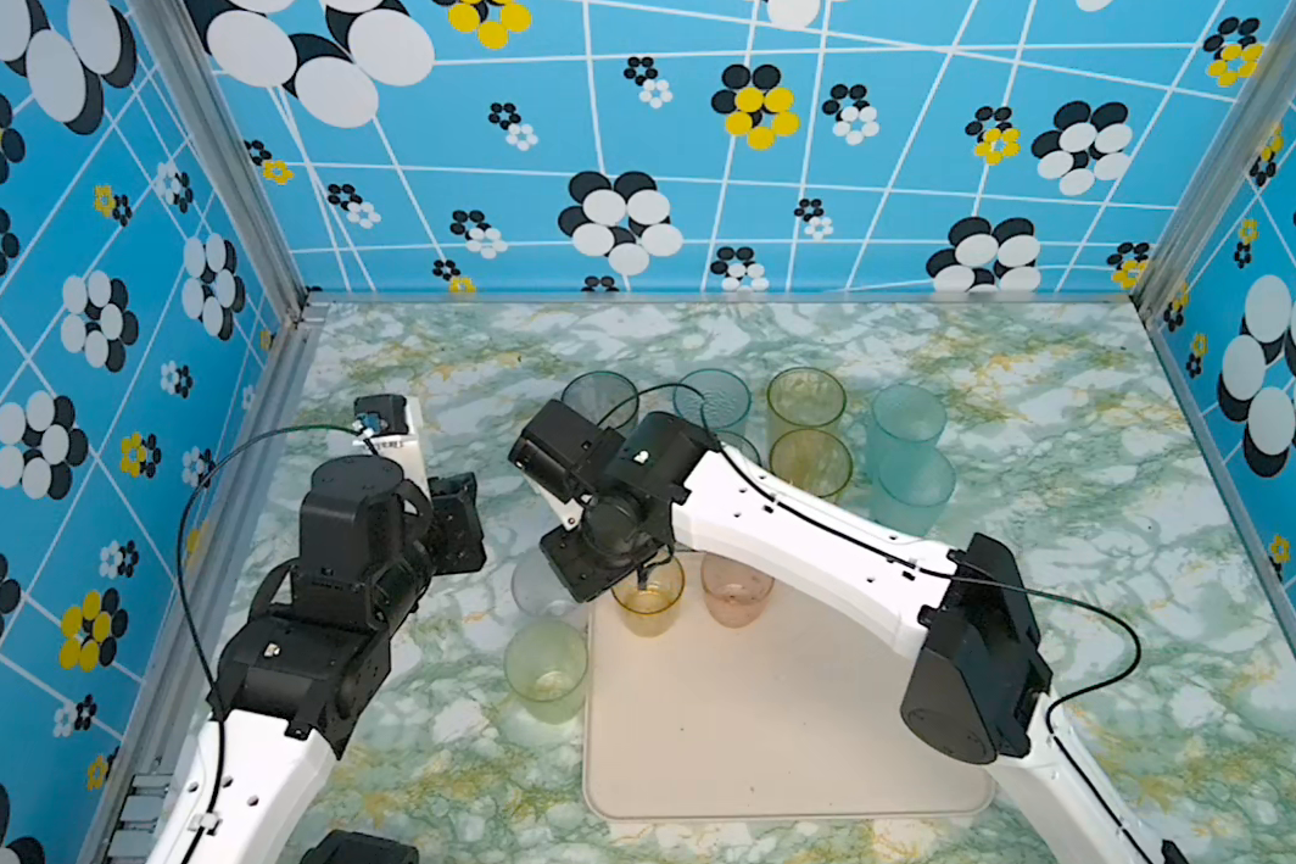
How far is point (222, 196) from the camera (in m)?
1.094
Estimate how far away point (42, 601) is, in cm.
78.2
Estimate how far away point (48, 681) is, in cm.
79.1
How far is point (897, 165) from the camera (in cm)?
112.0
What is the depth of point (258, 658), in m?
0.518
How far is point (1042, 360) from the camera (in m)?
1.165
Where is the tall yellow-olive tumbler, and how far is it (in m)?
(802, 390), 0.976 m
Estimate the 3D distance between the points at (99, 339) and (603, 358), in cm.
55.4
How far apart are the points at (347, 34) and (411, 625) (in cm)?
64.1
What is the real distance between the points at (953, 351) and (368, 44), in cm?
79.9
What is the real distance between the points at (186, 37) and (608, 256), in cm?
54.6
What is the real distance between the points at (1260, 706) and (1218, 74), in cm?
67.0
